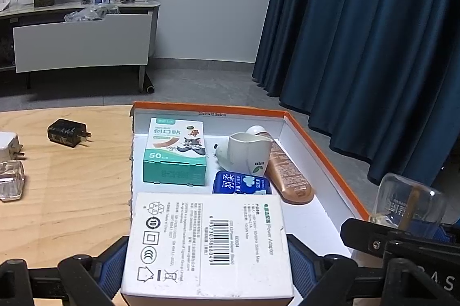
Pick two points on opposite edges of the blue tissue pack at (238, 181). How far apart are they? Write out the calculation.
Actual span ≈ 6.0 cm
Opposite edges: (214, 181), (269, 183)
Span in the image = √((269 − 214)² + (183 − 181)²) = 55 px
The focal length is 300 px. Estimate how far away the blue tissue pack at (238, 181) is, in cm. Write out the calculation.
Depth = focal length × actual span ÷ span in the image = 300 × 6.0 ÷ 55 = 32.7 cm
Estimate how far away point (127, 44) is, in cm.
121.2
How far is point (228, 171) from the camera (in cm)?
32.7
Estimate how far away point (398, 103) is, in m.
1.016
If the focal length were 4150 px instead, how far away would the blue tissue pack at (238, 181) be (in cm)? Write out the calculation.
Depth = focal length × actual span ÷ span in the image = 4150 × 6.0 ÷ 55 = 452.7 cm
